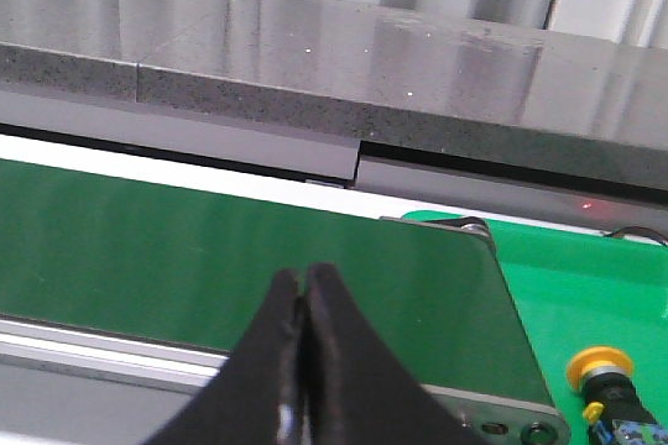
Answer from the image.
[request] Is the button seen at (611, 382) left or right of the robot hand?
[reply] right
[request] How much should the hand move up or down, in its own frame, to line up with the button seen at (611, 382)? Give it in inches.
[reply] down: 6.9 inches
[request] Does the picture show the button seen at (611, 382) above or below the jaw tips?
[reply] below
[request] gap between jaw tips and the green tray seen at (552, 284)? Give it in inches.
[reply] 17.0 inches
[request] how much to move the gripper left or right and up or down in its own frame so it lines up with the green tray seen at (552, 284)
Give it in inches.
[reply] right: 7.7 inches and down: 8.1 inches
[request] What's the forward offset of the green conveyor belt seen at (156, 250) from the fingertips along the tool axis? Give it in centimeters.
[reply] 20.4 centimeters
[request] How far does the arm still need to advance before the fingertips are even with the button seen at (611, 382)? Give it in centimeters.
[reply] 18.2 centimeters
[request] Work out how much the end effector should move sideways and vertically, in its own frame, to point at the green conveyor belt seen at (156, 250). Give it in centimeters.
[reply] left: 8.6 centimeters and down: 10.4 centimeters
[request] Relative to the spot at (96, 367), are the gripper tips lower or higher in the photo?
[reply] higher
